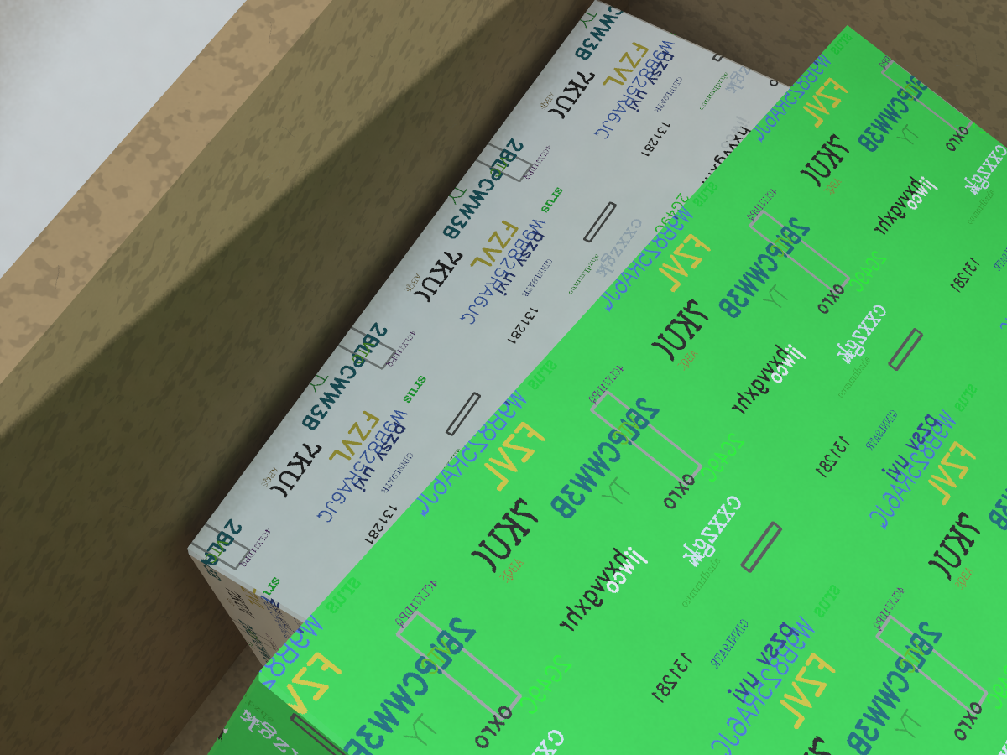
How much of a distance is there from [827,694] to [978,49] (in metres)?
0.202

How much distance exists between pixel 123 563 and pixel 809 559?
0.540 feet

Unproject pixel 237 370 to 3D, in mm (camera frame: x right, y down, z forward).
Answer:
(-56, -2, 502)

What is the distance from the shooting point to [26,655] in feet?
1.587

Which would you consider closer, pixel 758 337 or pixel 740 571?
pixel 740 571

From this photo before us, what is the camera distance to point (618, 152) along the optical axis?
551mm

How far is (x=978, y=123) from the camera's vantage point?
0.562 meters

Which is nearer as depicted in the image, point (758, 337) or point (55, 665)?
point (758, 337)

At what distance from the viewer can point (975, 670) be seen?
1.335 ft

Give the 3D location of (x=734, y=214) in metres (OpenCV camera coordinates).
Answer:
(0.044, -0.031, 0.449)

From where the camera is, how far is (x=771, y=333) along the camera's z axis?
435 millimetres

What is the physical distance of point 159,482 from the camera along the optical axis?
498mm

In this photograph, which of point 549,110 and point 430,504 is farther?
point 549,110

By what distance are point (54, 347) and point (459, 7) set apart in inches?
5.20

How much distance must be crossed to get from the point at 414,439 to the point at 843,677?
15.4 centimetres

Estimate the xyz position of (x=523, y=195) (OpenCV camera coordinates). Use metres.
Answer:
(0.005, -0.042, 0.549)

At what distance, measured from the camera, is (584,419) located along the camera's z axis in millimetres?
406

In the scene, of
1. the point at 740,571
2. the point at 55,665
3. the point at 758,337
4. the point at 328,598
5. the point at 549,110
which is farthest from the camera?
the point at 549,110

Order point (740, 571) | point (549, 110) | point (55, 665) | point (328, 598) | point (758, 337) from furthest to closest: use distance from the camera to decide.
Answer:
point (549, 110), point (55, 665), point (758, 337), point (740, 571), point (328, 598)

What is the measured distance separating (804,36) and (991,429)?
0.163 meters

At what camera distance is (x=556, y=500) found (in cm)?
39.4

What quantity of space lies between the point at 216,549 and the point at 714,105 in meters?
0.154

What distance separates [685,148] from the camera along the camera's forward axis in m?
0.549
